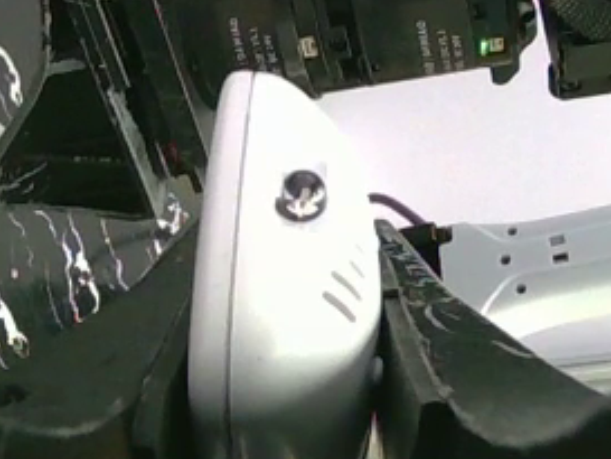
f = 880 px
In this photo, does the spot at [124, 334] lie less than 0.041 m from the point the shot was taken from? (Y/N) N
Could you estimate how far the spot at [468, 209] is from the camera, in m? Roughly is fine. About 0.84 m
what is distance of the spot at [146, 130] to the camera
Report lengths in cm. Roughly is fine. About 29 cm
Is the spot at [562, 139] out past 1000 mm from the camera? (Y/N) N
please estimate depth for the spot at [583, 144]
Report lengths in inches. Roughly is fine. About 31 in
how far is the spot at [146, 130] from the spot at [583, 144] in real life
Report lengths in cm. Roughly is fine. About 59 cm
